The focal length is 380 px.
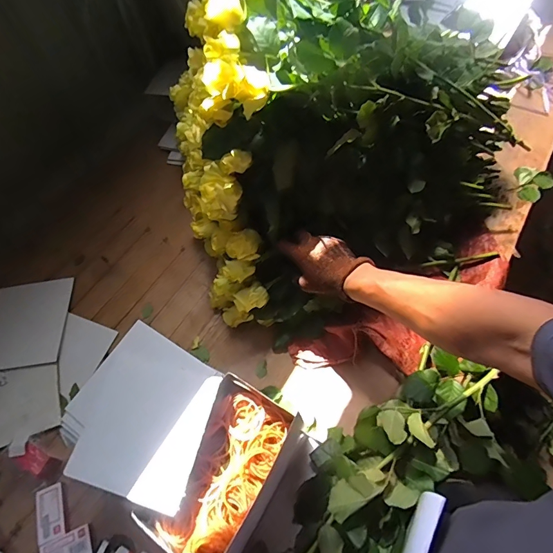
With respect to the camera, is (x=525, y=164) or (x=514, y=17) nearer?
(x=525, y=164)

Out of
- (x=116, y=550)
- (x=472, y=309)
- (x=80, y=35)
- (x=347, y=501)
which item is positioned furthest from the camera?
(x=80, y=35)

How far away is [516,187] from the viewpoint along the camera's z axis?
0.791 metres

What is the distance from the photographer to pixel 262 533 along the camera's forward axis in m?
0.504

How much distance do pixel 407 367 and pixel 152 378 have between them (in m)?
0.386

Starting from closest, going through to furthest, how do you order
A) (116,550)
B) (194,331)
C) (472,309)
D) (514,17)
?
(472,309)
(116,550)
(194,331)
(514,17)

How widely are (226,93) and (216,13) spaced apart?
0.112 m

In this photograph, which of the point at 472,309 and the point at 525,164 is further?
the point at 525,164

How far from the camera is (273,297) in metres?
0.631

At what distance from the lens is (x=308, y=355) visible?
64.9 cm

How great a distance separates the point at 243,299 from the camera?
23.80 inches

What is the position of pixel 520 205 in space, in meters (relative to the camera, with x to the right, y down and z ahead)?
(0.481, -0.141, 0.765)

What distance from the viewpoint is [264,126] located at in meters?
0.514

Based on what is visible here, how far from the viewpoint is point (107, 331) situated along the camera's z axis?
27.18 inches

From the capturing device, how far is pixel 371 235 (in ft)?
2.122

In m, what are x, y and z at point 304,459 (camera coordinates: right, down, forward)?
(0.039, 0.259, 0.561)

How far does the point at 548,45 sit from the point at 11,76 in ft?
4.237

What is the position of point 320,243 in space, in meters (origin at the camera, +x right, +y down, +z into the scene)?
(0.063, -0.049, 0.554)

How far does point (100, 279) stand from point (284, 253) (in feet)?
1.317

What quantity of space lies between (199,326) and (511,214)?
25.09 inches

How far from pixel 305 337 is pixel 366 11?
0.528 metres

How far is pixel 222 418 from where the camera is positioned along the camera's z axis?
0.547m
